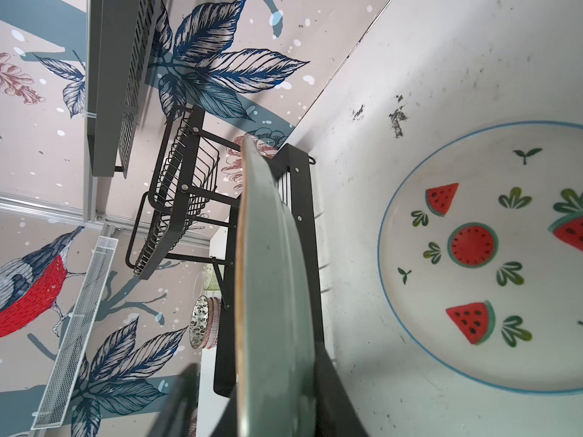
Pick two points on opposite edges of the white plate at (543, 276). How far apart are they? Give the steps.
Actual size ≈ 20.6 cm
Opposite edges: (508, 123), (508, 389)
Apparent size = 389 − 123 = 266 px
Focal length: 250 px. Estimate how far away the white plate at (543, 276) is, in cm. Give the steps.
Depth = focal length × actual size / apparent size = 250 × 20.6 / 266 = 19.4 cm
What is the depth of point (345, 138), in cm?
44.5
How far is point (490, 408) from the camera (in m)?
0.21
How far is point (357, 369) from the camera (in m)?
0.32
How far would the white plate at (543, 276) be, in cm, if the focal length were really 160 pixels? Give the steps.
Depth = focal length × actual size / apparent size = 160 × 20.6 / 266 = 12.4 cm
